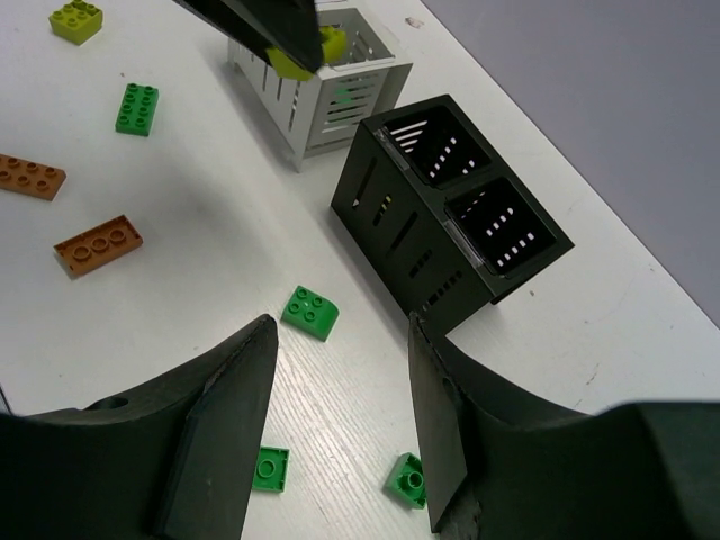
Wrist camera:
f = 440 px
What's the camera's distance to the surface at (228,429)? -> 9.6 cm.
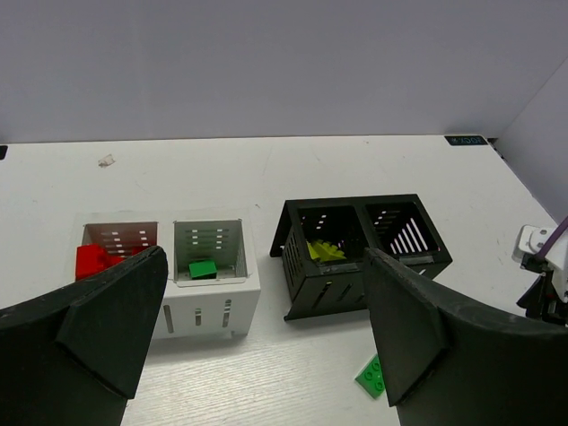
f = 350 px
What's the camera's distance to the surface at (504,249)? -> 63.2 cm.
